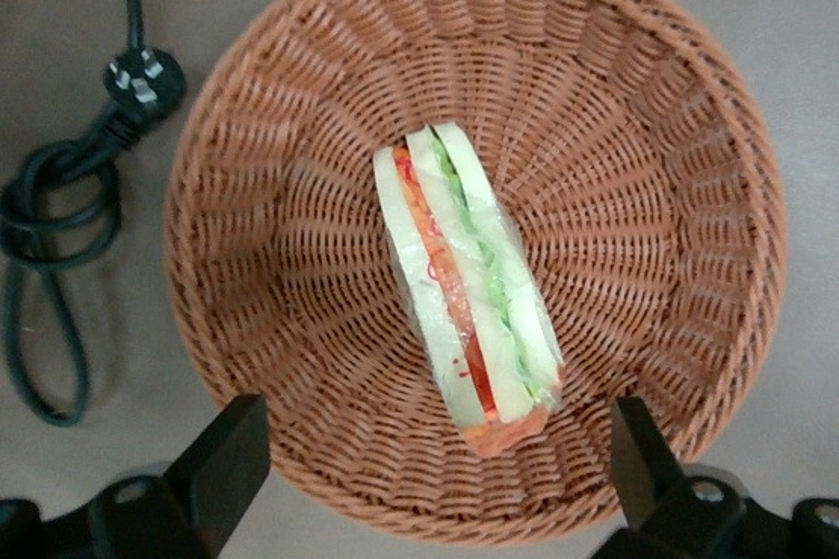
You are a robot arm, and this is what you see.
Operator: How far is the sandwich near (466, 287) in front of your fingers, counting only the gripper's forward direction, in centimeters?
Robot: 7.4
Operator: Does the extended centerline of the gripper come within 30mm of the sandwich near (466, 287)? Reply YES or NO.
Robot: YES
